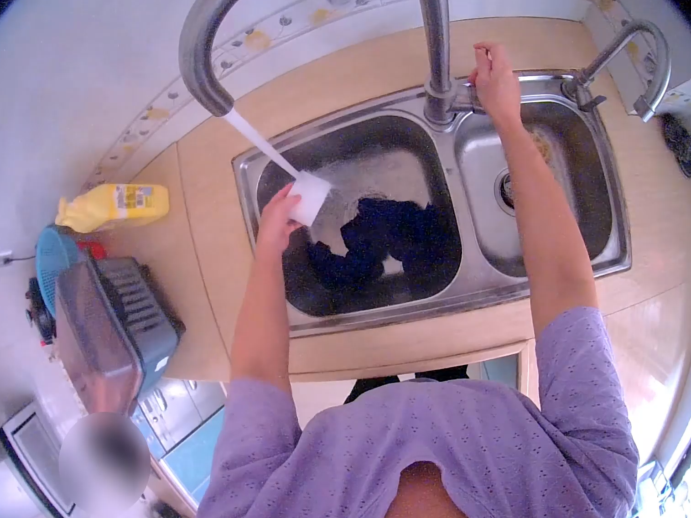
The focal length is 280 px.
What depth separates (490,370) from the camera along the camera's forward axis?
3.025ft

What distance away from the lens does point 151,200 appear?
0.494m

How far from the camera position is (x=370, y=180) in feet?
1.959

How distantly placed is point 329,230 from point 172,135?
1.436 feet

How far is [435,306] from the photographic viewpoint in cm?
43.7

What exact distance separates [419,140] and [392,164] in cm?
8.3

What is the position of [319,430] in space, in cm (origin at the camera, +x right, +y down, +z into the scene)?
(-2.7, 18.0, 25.4)

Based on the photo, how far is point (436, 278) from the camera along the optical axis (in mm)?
585

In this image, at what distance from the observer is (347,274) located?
2.093ft

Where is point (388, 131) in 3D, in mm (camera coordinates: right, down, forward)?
(94, -283, 568)

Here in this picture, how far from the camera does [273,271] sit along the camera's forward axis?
0.421 metres

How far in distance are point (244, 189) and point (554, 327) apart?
1.744 feet

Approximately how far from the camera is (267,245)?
430 mm

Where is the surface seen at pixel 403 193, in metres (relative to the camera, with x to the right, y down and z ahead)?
(0.124, -0.142, 0.583)

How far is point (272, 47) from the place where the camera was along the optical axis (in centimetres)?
35.3
